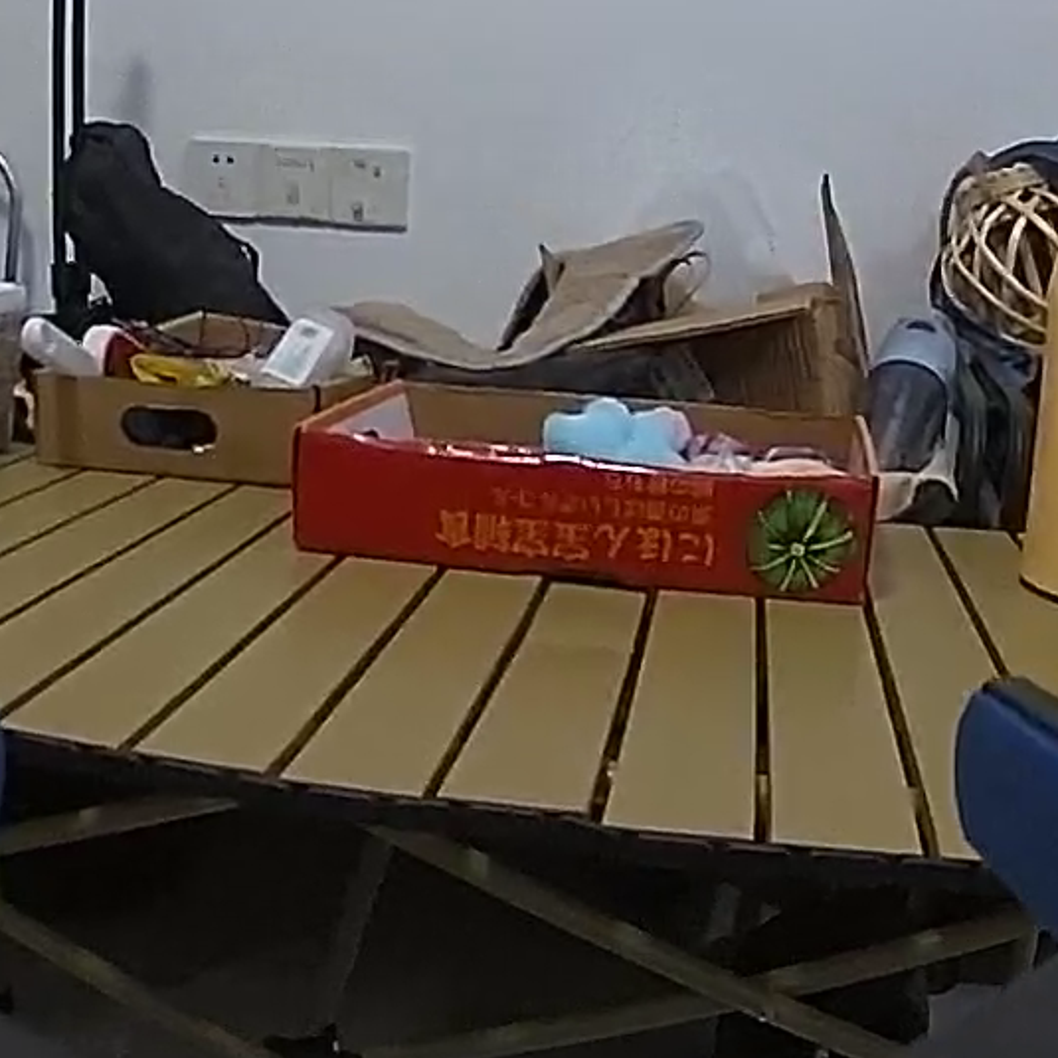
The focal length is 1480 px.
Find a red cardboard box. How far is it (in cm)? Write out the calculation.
Position in the image: (420, 471)
Opposite edges: (292, 466), (872, 511)
Span in the image = √((872 − 292)² + (511 − 466)²) = 582 px
True span ≈ 32.1 cm
Depth = focal length × true span / span in the image = 1480 × 32.1 / 582 = 81.6 cm
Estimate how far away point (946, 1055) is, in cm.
6.2
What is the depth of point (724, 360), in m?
1.183
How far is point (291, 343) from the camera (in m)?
1.029
